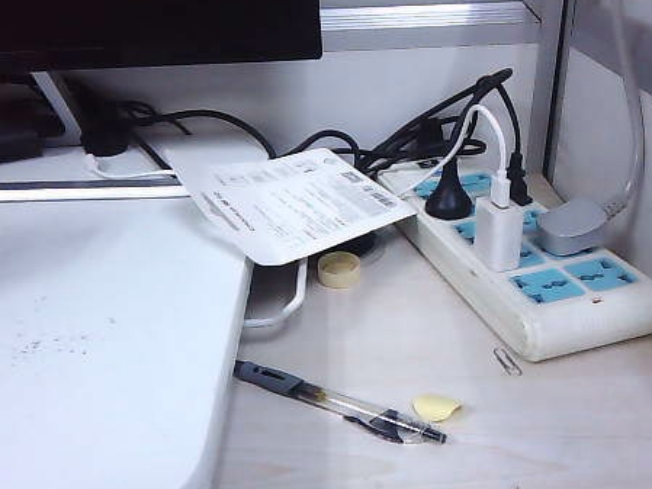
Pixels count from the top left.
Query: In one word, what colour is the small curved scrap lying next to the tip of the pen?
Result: Yellow
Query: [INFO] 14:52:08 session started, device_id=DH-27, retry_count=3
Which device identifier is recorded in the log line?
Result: Device DH-27
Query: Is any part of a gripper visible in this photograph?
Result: No part of a gripper is visible in this photograph.
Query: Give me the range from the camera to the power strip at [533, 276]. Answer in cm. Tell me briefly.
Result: About 41.5 cm from the camera.
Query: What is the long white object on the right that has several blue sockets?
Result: It is a power strip.
